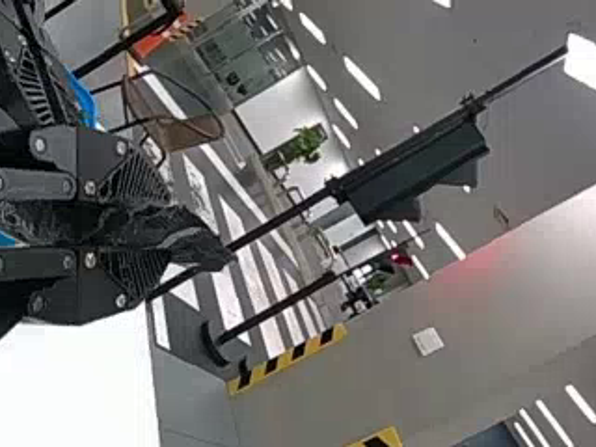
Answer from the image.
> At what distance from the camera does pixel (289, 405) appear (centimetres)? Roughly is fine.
225 centimetres.
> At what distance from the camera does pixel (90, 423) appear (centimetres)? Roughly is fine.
38 centimetres.
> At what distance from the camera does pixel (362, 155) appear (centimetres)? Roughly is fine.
714 centimetres.
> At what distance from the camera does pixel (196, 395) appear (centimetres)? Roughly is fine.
208 centimetres.
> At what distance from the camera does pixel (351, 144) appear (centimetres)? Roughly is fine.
733 centimetres.
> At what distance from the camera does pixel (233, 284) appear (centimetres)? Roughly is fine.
362 centimetres.
